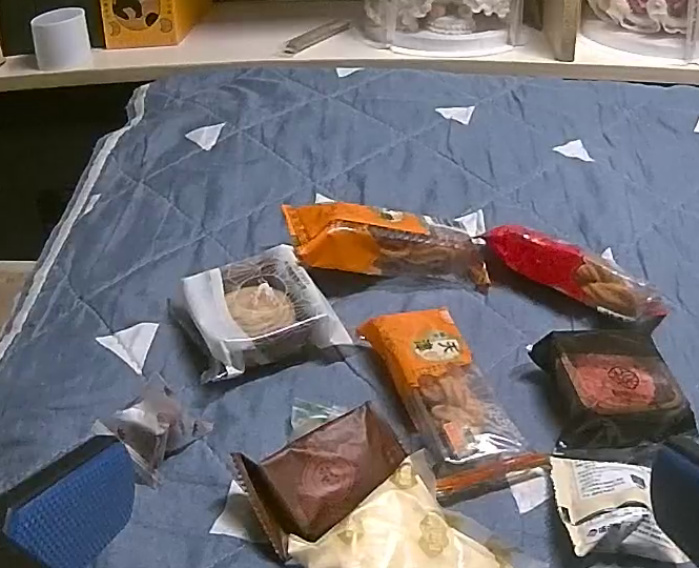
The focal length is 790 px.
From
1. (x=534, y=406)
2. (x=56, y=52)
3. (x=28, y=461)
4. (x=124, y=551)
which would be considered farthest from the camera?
(x=56, y=52)

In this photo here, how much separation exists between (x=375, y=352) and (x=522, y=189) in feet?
0.69

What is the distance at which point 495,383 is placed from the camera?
17.84 inches

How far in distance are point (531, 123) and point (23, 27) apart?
23.43 inches

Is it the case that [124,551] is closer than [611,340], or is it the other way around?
[124,551]

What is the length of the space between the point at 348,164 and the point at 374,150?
1.17 inches

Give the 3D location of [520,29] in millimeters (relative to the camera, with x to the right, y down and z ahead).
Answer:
(186, -277, 813)

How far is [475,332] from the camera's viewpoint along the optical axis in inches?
19.10

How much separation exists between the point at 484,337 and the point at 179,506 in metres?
0.22

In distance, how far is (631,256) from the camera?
0.54m

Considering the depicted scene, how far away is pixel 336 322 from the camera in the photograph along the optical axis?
45.9cm

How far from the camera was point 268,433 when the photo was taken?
0.41 m

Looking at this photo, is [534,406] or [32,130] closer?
[534,406]

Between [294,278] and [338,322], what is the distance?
0.125 feet

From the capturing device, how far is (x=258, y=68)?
76.9 cm

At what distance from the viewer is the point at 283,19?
91.4cm

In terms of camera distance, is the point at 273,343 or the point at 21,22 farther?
the point at 21,22

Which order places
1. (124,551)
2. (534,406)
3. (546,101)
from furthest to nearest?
(546,101)
(534,406)
(124,551)

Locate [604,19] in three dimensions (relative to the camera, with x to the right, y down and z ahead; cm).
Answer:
(28.4, -29.6, 81.2)

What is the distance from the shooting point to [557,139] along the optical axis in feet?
2.15

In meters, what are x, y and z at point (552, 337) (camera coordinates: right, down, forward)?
(0.116, 0.031, 0.439)

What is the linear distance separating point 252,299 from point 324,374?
6.1 cm

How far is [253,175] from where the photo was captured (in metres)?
0.60
